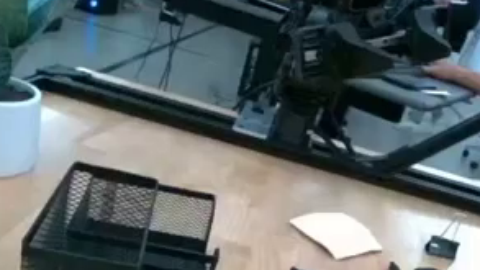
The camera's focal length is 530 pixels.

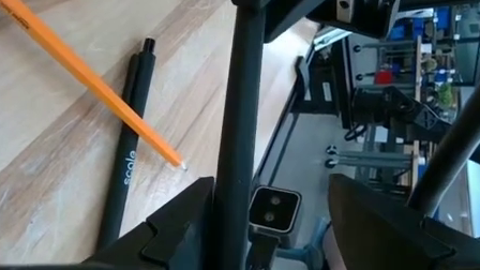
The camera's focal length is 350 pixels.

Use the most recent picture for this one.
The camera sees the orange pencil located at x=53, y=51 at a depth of five inches.
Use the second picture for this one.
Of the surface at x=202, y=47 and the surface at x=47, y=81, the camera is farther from the surface at x=202, y=47.
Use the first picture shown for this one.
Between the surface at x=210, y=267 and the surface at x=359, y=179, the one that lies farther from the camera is the surface at x=359, y=179.
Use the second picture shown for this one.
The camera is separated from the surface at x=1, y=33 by five inches.
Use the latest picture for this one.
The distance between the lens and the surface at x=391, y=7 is seven inches.
